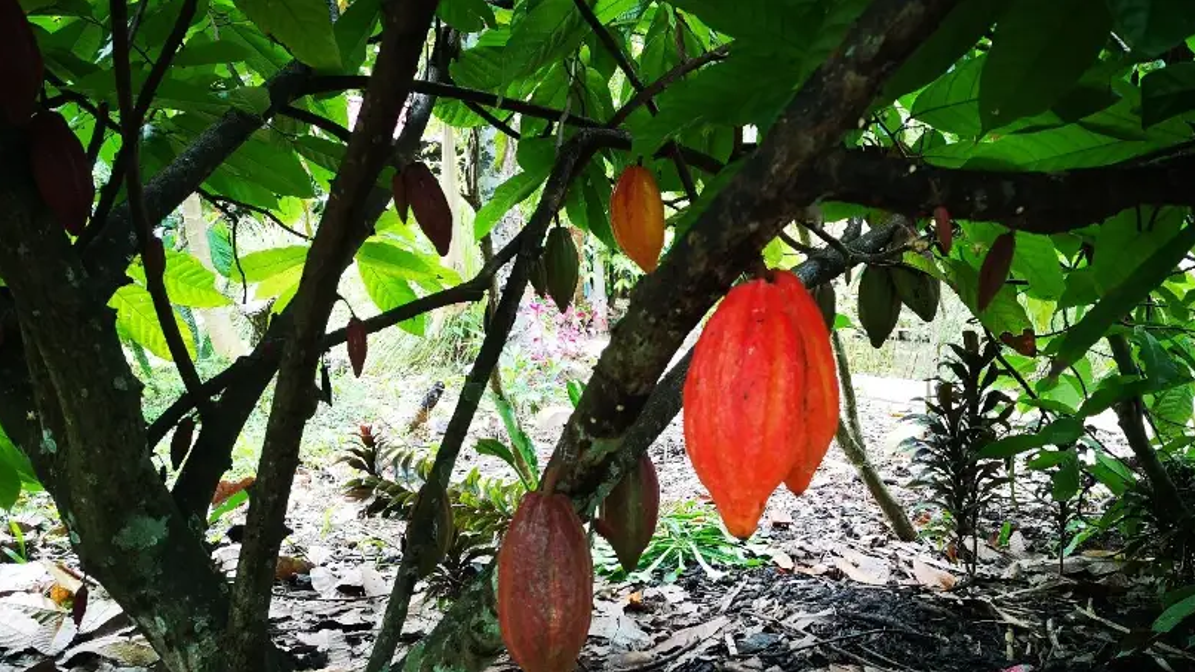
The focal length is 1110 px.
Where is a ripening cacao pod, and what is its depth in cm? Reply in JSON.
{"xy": [761, 398], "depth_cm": 69.9}
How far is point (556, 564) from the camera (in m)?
0.82
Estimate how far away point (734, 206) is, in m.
0.67
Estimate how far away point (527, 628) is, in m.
0.82
